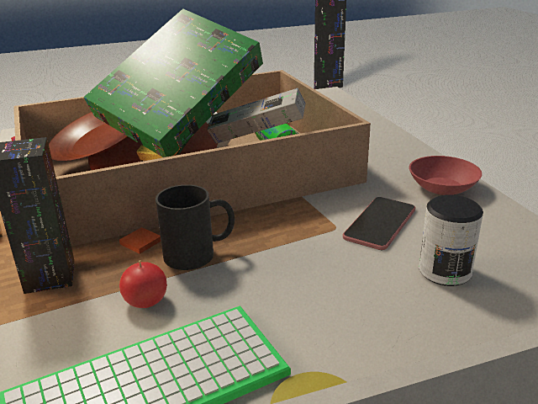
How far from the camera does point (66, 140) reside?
1.14 metres

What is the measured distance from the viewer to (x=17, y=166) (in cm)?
71.2

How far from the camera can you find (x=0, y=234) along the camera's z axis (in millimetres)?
924

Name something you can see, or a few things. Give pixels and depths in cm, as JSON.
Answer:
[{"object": "can", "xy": [450, 239], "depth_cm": 75.5}, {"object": "mug", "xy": [188, 225], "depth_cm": 80.7}]

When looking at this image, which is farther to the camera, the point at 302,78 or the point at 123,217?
the point at 302,78

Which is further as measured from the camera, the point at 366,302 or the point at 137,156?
the point at 137,156

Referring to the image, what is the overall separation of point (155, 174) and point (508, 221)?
58.9 cm

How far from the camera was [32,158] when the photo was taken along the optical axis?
28.06 inches

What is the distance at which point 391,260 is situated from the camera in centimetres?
85.2

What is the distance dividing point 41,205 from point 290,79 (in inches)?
28.10

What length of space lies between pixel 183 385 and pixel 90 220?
0.38m

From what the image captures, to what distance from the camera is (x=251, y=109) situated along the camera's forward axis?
1036 millimetres

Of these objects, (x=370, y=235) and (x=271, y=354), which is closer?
(x=271, y=354)

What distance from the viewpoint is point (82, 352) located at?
69.3cm

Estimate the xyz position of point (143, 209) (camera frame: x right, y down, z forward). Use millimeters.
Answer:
(-206, 13, 926)

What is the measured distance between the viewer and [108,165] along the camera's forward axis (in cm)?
106.7

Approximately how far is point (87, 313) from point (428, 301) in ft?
1.51

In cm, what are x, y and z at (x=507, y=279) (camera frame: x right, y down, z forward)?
(34.0, 11.0, 80.5)
